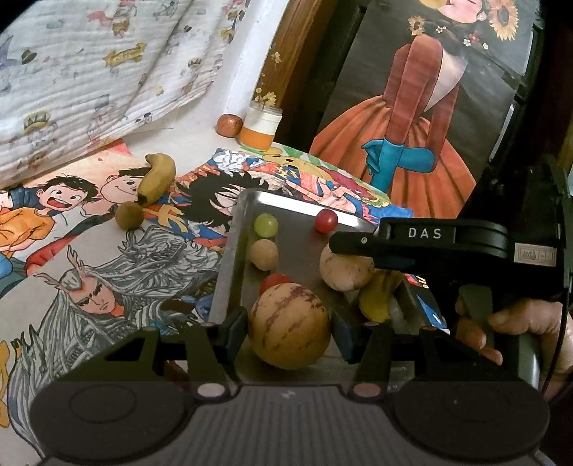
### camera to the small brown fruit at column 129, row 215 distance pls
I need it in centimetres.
Close to 20.8 cm.

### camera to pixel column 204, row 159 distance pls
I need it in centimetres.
Close to 42.9 cm.

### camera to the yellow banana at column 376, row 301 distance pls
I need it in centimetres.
Close to 22.2 cm.

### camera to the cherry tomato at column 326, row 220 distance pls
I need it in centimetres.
Close to 33.0 cm.

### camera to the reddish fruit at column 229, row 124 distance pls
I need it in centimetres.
Close to 57.8 cm.

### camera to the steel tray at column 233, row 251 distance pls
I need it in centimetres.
Close to 22.9 cm.

